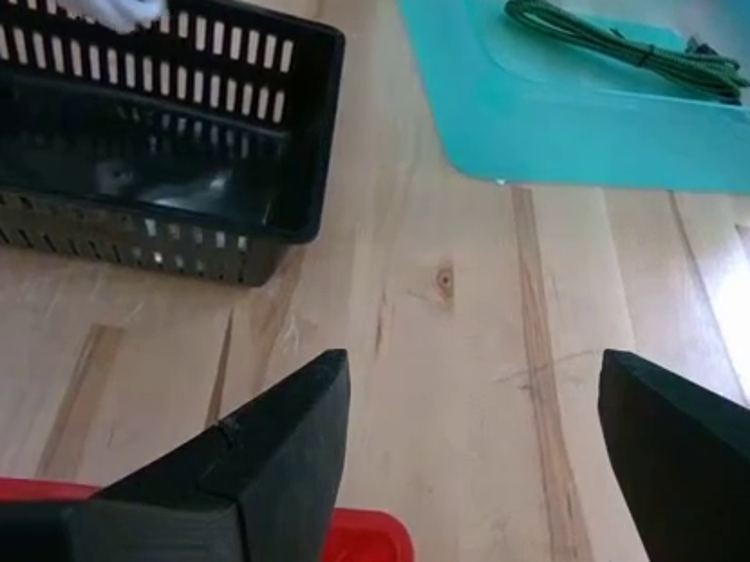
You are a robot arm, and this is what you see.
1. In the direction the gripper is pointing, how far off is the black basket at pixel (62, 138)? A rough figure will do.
15 centimeters or so.
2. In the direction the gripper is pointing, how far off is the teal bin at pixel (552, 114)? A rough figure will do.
18 centimeters or so.
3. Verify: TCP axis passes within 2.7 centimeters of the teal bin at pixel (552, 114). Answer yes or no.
no
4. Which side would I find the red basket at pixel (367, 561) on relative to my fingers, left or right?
Hmm, left.
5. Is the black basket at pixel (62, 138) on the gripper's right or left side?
Left, as far as I can tell.
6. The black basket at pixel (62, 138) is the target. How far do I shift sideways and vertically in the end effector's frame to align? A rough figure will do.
It's 16 centimeters to the left and 3 centimeters up.
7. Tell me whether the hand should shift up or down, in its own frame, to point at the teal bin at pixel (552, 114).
In the gripper's own frame, the vertical direction toward the teal bin at pixel (552, 114) is up.
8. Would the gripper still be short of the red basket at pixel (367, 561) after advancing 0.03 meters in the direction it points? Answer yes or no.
no
